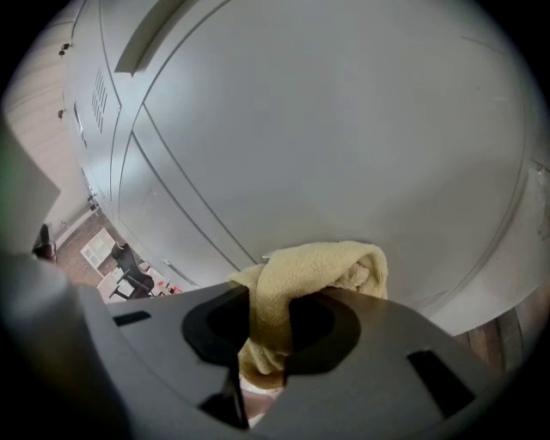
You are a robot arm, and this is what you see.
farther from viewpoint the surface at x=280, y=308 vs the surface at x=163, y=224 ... the surface at x=163, y=224
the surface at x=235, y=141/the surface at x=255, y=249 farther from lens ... the surface at x=255, y=249
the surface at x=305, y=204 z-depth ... 6 centimeters
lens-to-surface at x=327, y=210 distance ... 6 centimeters
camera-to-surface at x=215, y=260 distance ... 13 centimeters
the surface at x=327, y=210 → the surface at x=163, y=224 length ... 16 centimeters
